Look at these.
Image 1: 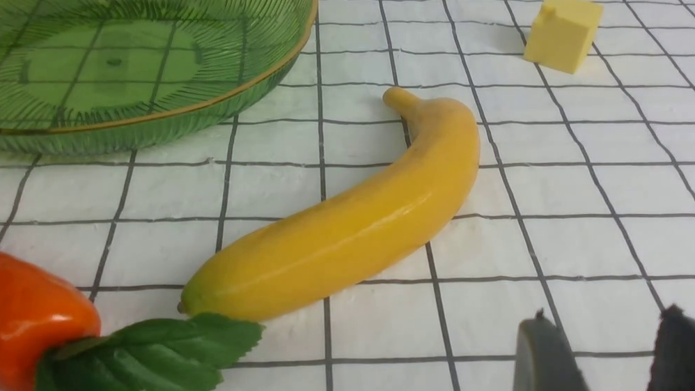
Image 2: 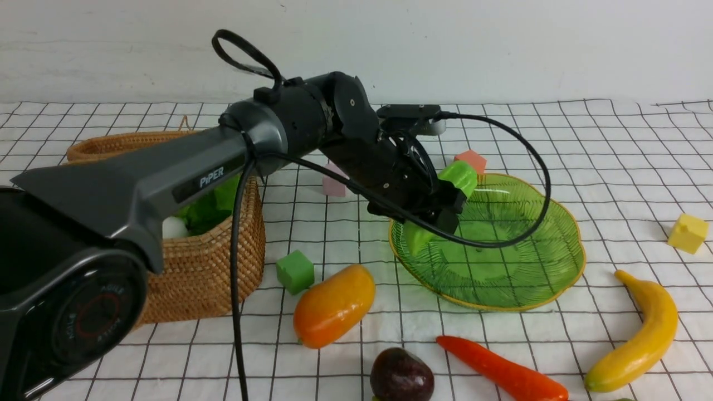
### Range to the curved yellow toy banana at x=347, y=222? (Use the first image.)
25.4 cm.

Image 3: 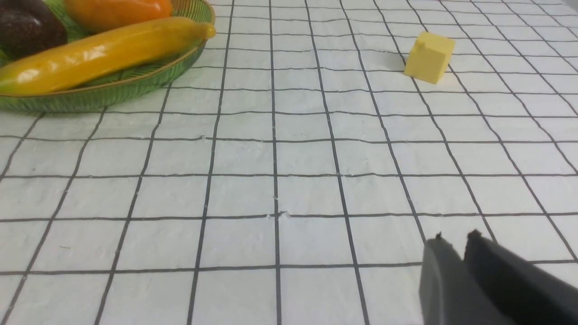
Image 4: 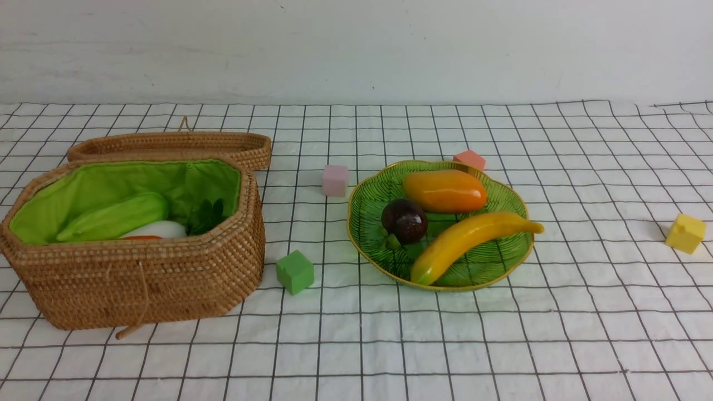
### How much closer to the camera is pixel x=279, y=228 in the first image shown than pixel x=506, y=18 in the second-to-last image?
29.2 cm.

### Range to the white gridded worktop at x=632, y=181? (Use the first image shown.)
33.5 cm.

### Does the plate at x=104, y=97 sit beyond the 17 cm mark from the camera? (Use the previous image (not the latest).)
Yes.

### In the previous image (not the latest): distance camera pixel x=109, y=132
33.7 cm.

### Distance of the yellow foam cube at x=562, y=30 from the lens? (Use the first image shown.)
39.9 cm.

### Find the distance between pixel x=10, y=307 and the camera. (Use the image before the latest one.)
22.4 cm.

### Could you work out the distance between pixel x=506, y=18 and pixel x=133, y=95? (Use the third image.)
48.1 cm.

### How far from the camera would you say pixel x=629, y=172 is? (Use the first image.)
34.0 cm.

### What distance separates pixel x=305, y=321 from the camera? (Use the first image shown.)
26.1 cm.

